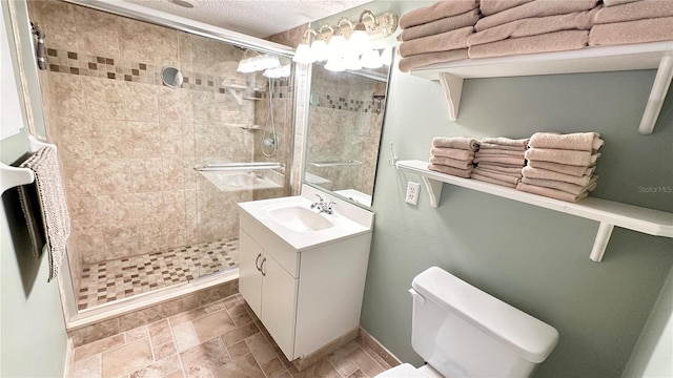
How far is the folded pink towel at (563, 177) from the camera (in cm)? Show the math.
Endpoints: (521, 170), (592, 181)
True span ≈ 21.6 cm
Apparent span = √((592 - 521)² + (181 - 170)²) = 72 px
Focal length ≈ 270 px
Distance from the camera = focal length × true span / apparent span = 270 × 21.6 / 72 = 81.0 cm
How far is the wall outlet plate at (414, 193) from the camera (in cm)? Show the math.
Endpoints: (414, 182), (410, 204)
True span ≈ 12.0 cm
Apparent span = √((414 - 410)² + (204 - 182)²) = 22 px
Distance from the camera = focal length × true span / apparent span = 270 × 12.0 / 22 = 147.3 cm
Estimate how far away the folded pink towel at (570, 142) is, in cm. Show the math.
Endpoints: (528, 141), (603, 141)
True span ≈ 21.6 cm
Apparent span = 603 - 528 = 75 px
Distance from the camera = focal length × true span / apparent span = 270 × 21.6 / 75 = 77.8 cm
